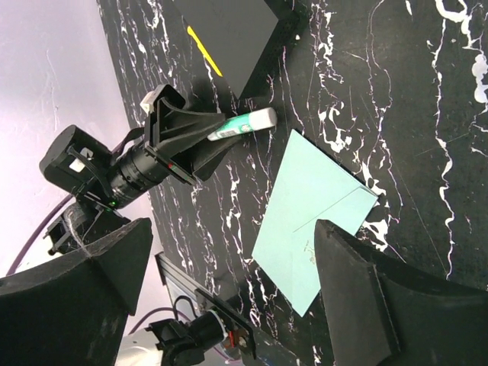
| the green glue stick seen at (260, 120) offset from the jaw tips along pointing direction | 18.4 cm. |
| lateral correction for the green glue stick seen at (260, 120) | Right. |
